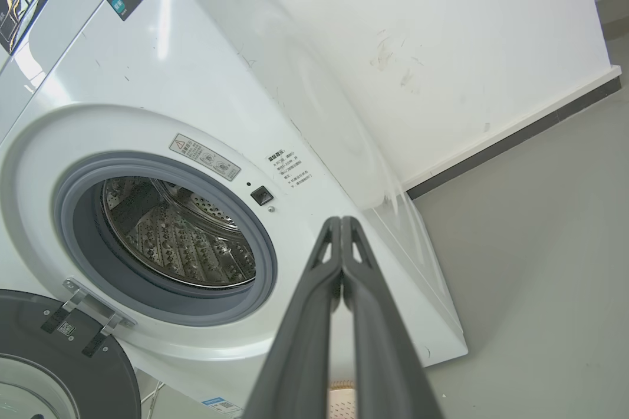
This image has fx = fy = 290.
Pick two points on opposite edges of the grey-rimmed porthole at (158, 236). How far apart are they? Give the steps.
Actual span: about 33.4 cm
Edges: (59, 186), (269, 292)
Apparent span = sqrt((269 - 59)^2 + (292 - 186)^2) = 235 px
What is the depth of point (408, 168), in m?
1.00
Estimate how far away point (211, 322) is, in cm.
53.6
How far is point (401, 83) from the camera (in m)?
0.86
